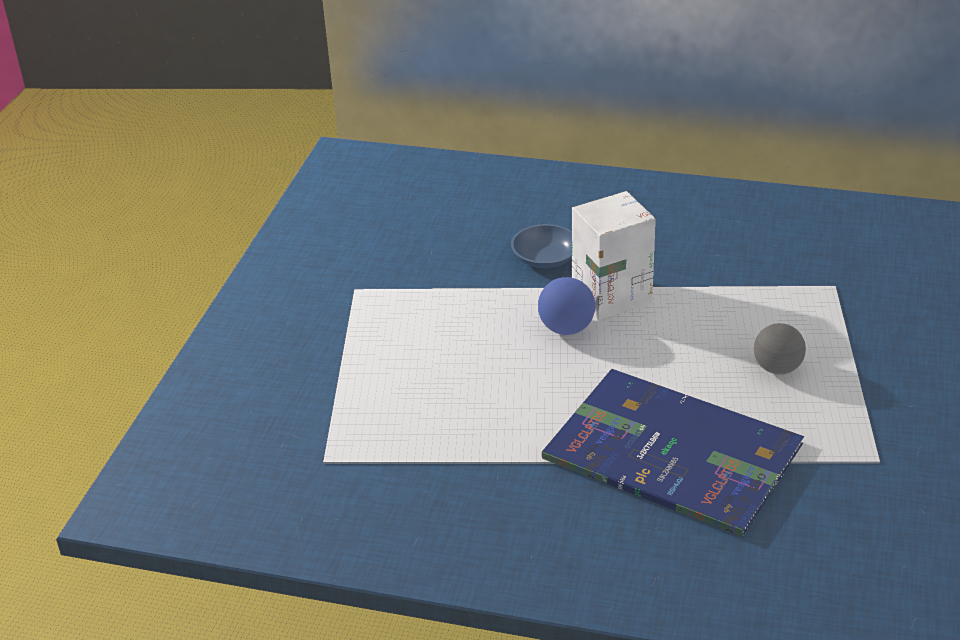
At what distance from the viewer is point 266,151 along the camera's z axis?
3903 mm

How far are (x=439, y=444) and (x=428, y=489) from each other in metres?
0.066

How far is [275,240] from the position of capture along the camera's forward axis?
1891mm

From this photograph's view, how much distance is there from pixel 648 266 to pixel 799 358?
0.212 meters

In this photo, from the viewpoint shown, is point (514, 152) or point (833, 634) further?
point (514, 152)

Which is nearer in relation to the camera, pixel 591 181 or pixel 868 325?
pixel 868 325

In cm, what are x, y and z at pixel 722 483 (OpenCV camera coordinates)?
(24.6, 16.6, 149.1)

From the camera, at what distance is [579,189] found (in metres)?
1.958

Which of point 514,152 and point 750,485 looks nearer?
point 750,485

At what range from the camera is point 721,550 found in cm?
143.6

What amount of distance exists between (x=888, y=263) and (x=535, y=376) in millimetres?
480

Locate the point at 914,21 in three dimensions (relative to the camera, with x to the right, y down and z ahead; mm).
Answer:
(550, -378, 1864)

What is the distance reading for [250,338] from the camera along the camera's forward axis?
68.16 inches

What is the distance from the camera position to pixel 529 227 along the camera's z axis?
6.078 feet

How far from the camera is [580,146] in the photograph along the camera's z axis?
2.101 metres

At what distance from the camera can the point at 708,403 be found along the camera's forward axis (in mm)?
1589

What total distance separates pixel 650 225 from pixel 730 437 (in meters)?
0.275

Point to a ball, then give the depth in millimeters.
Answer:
[566, 306], 1664 millimeters

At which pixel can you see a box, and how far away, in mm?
[614, 253], 1677 mm
